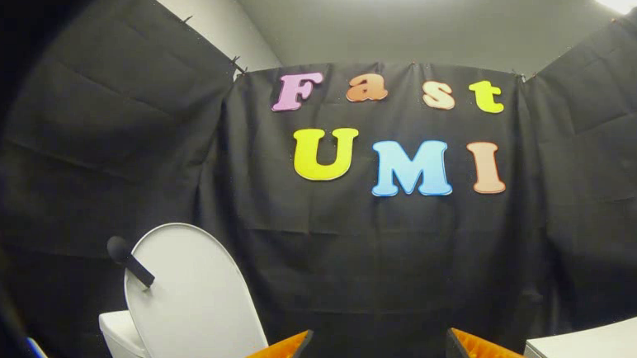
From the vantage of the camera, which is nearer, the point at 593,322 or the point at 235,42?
the point at 593,322

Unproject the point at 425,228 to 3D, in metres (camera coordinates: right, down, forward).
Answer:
(0.454, 0.241, 1.072)

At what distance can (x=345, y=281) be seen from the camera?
1.06m

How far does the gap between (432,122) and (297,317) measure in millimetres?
1244

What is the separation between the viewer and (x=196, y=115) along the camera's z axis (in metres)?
1.36

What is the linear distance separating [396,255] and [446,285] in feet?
0.91

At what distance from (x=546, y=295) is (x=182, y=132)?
199.0 centimetres

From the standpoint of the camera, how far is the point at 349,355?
951mm

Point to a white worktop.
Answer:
(629, 349)

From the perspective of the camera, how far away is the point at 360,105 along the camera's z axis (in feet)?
4.47

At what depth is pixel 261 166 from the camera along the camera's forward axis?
131.8 centimetres

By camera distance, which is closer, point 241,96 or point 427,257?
point 427,257

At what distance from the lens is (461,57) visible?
2.11m

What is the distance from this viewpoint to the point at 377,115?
131.8cm

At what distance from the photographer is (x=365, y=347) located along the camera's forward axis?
0.95m

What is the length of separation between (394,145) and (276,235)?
72.1 centimetres

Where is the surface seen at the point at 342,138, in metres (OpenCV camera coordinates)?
(0.107, -0.229, 1.305)

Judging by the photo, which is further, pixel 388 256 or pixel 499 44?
pixel 499 44
